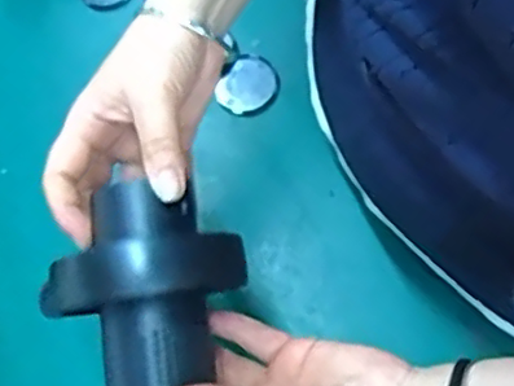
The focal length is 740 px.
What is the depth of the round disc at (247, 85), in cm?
57.5
